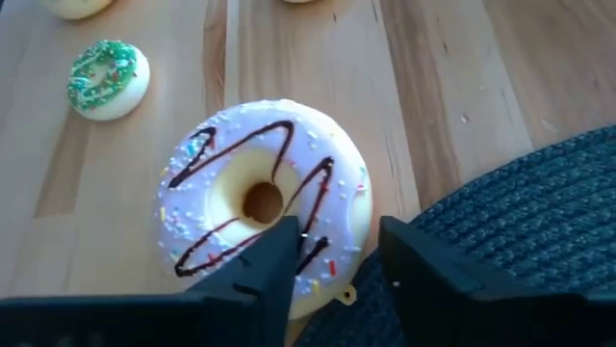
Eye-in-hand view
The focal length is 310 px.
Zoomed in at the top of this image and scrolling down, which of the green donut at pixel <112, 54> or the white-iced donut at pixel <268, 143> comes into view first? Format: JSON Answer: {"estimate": "the green donut"}
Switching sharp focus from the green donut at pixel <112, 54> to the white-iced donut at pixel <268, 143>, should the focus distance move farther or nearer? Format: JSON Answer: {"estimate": "nearer"}
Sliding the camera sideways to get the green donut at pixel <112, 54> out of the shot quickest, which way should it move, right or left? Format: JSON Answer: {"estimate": "right"}
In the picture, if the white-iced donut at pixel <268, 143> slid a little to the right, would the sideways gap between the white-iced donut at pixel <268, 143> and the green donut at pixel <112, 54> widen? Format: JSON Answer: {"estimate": "yes"}
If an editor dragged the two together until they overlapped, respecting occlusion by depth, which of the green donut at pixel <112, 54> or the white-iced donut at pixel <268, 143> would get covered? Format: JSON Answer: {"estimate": "the green donut"}
